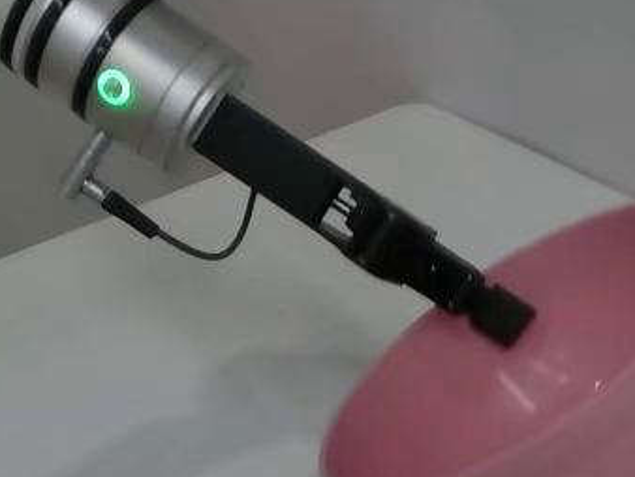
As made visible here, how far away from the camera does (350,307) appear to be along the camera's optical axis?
68.0 cm

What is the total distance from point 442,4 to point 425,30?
3.8 centimetres

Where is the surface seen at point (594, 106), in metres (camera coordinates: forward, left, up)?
(0.738, -0.173, 0.083)

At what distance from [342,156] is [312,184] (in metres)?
0.42

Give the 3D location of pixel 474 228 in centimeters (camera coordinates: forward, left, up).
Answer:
(73.8, -10.0, 0.6)

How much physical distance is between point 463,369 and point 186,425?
188mm

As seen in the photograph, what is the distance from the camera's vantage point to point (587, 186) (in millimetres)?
760

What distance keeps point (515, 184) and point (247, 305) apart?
206 millimetres

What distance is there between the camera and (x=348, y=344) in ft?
2.11

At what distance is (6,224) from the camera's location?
1.61 meters

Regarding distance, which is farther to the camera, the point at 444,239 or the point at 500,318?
the point at 444,239

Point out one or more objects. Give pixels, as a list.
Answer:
- bowl [557, 425]

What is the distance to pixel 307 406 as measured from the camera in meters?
0.60

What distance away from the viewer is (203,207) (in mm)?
845

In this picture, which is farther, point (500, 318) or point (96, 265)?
point (96, 265)

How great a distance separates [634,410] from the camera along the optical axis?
1.078 feet

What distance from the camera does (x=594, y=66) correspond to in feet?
2.37
